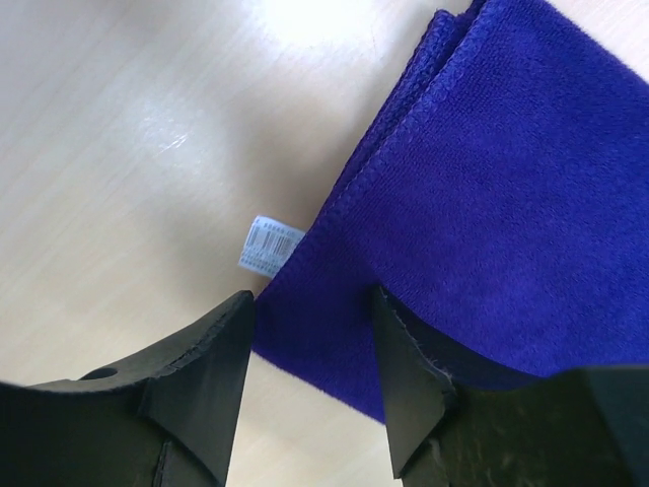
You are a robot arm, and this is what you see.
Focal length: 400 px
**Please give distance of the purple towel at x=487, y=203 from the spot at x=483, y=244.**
The Euclidean distance from the purple towel at x=487, y=203 to the spot at x=483, y=244 measures 0.015m.

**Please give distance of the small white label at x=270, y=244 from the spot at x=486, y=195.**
The Euclidean distance from the small white label at x=270, y=244 to the spot at x=486, y=195 measures 0.080m.

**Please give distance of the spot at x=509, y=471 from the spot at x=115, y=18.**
The Euclidean distance from the spot at x=509, y=471 to the spot at x=115, y=18 measures 0.150m.

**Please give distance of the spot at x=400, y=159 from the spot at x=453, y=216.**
The Euclidean distance from the spot at x=400, y=159 to the spot at x=453, y=216 measures 0.029m.

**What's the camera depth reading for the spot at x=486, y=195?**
Measured from the camera, the spot at x=486, y=195 is 0.139m away.

